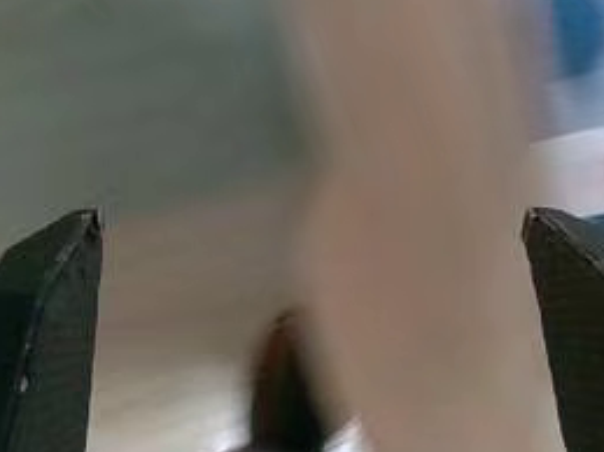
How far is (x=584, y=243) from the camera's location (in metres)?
0.100

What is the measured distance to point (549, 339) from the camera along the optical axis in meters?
0.110

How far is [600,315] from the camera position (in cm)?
9.3

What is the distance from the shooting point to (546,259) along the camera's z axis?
0.107 meters
